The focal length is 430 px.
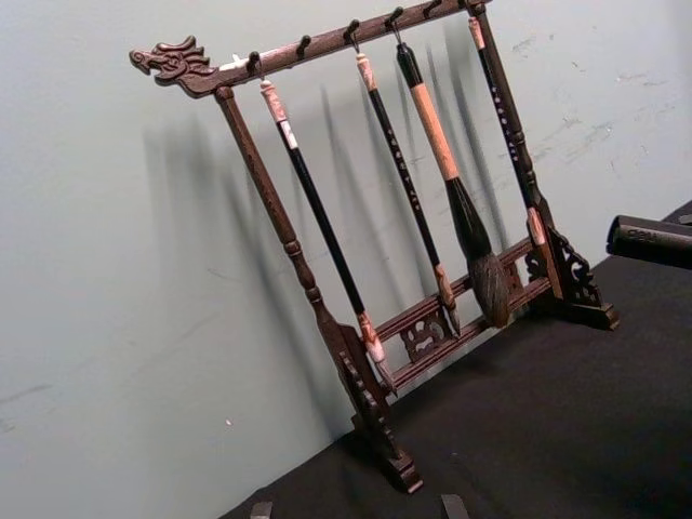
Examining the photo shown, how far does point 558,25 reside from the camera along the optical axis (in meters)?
0.561

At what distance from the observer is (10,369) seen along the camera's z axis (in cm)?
39.2

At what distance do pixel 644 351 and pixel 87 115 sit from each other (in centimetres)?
60.3

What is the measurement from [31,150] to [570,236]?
63.8 centimetres

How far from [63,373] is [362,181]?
14.13 inches

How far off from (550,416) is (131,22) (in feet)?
1.833

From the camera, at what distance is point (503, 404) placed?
441mm

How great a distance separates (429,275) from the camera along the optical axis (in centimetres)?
51.0

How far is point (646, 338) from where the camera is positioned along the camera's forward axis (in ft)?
1.478

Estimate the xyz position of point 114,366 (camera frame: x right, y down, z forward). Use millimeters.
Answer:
(-231, 112, 419)

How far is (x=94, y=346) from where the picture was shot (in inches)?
16.23

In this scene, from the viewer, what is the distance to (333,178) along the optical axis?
0.470 meters

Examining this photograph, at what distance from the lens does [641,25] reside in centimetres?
61.1

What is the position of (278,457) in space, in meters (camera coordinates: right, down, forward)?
(-0.076, 0.225, 0.466)

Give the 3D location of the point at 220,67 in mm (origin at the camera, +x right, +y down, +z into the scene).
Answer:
(-100, -145, 331)

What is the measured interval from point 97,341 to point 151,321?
0.052m

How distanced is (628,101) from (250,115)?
0.546m

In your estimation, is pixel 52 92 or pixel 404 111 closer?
pixel 52 92

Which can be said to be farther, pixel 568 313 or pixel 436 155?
pixel 568 313

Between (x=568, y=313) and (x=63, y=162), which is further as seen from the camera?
(x=568, y=313)

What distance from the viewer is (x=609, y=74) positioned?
0.598 m
